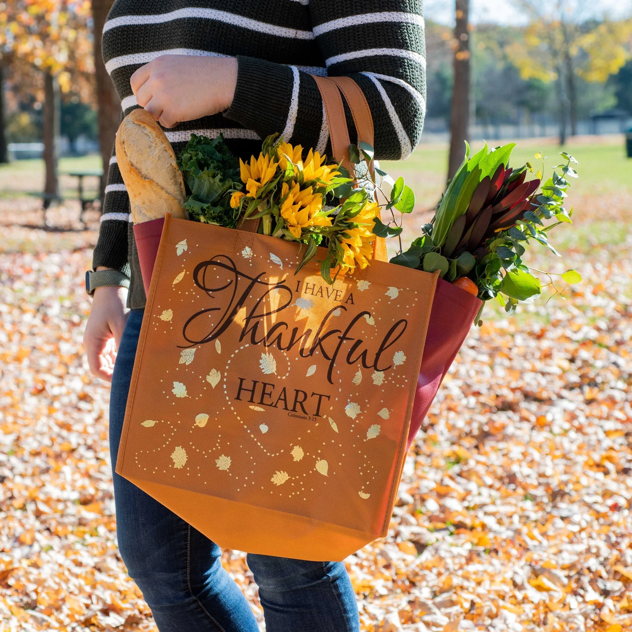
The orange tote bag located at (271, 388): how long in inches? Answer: Approximately 20.8 inches
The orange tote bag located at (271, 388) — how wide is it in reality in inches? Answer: Approximately 12.8 inches
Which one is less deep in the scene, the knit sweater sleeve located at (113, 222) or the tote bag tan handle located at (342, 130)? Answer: The tote bag tan handle
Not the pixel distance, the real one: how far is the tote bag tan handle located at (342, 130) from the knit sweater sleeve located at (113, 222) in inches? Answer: Approximately 16.0 inches
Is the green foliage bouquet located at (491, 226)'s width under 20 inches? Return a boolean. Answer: True
